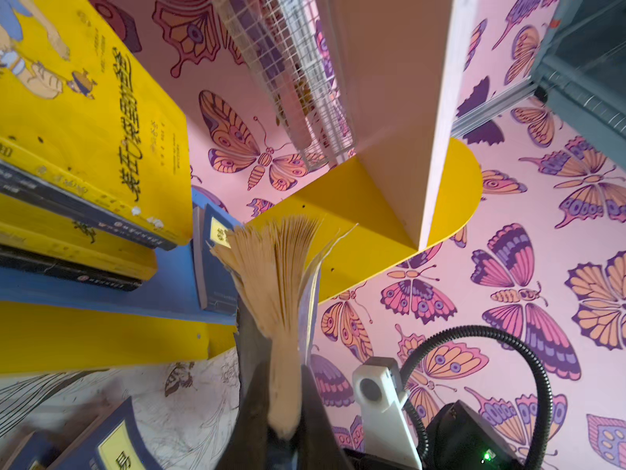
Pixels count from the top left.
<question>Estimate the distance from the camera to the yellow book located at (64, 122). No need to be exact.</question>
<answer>The depth is 13 centimeters.</answer>
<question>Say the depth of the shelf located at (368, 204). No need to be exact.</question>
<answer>The depth is 46 centimeters.</answer>
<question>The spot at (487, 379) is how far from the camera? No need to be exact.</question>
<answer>It's roughly 64 centimeters from the lens.</answer>
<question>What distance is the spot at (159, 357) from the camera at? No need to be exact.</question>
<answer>The camera is 35 centimeters from the spot at (159, 357).</answer>
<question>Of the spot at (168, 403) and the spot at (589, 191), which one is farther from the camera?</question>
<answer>The spot at (589, 191) is further away.</answer>
